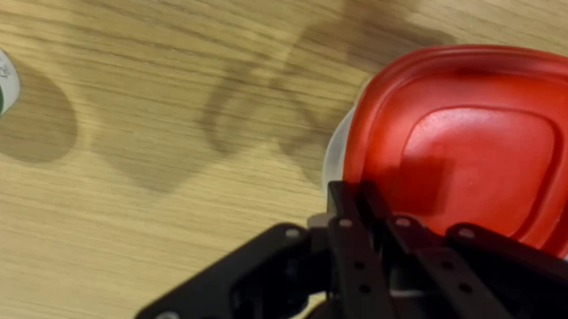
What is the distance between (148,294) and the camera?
41.3cm

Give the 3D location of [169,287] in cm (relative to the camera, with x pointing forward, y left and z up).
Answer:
(40.6, 12.3, -13.7)

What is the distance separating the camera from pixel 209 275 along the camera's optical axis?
99mm

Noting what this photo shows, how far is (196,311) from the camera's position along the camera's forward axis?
86mm

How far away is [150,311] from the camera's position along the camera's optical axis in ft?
0.283

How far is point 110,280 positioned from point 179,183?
162mm

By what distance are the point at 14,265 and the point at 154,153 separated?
22.4cm

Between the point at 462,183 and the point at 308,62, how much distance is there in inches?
5.31

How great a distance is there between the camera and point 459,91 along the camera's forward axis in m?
0.158

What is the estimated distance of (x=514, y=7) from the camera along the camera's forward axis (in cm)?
24.2

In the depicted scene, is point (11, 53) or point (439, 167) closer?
point (439, 167)

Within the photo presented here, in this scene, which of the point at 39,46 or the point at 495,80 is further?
the point at 39,46

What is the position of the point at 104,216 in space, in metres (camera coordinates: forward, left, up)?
(0.353, 0.167, -0.053)

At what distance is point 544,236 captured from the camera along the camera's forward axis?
193 millimetres

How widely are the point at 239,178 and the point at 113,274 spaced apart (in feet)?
0.619

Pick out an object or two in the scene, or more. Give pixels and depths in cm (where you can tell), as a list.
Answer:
- red lid [481,153]: 17.4 cm
- container [334,159]

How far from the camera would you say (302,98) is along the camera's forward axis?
281 mm

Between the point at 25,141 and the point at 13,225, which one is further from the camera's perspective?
the point at 13,225
